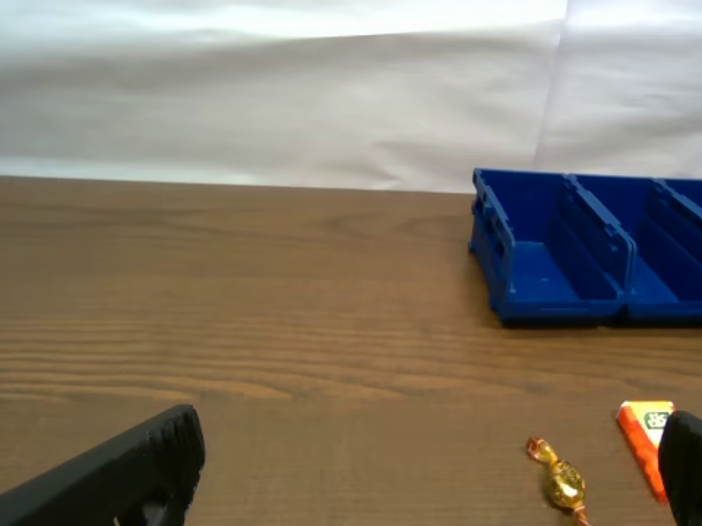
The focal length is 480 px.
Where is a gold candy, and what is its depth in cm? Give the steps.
Pixel: (563, 477)
Opposite edges: (547, 493), (573, 468)
Size in pixels = √((573 − 547)² + (493 − 468)²) = 36 px
Actual size ≈ 2.1 cm
Distance from the camera = focal length × actual size ÷ size in pixels = 480 × 2.1 ÷ 36 = 28.0 cm
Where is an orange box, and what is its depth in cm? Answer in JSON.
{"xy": [644, 415], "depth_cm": 30.5}
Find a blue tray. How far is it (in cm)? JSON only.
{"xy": [633, 249], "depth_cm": 36.4}
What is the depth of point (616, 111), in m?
0.573
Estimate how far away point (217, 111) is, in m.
0.541
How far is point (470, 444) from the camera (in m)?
0.293
